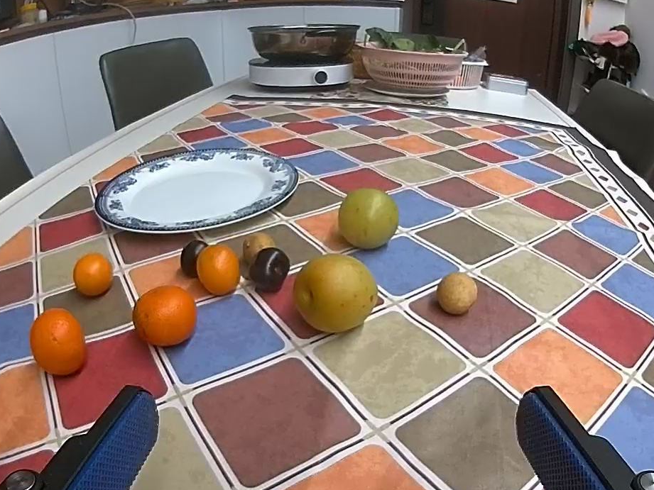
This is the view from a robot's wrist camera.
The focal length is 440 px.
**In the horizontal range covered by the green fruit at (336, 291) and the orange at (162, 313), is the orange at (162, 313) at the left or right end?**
left

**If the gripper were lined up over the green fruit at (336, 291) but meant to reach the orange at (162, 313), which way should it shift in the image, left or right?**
left

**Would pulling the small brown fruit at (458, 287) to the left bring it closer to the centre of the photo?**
yes

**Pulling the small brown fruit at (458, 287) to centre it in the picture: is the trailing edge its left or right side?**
right

